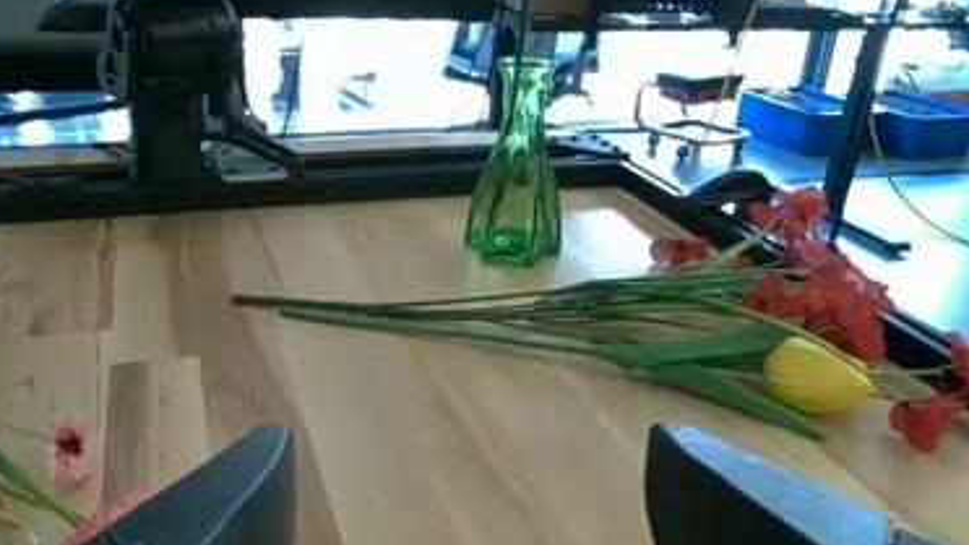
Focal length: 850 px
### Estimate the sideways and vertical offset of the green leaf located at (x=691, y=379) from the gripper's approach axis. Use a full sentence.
In the end effector's frame, pointing the fingers straight at the green leaf located at (x=691, y=379) calls for a shift of 5.1 inches to the right and 4.8 inches down.

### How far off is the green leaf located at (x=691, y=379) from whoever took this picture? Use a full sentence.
The green leaf located at (x=691, y=379) is at a depth of 16.4 inches.

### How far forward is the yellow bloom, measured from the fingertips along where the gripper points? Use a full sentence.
To be level with the yellow bloom, the gripper must still advance 10.2 inches.

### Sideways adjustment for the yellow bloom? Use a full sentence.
Compared with the fingertips, the yellow bloom sits off to the side by 7.2 inches to the right.

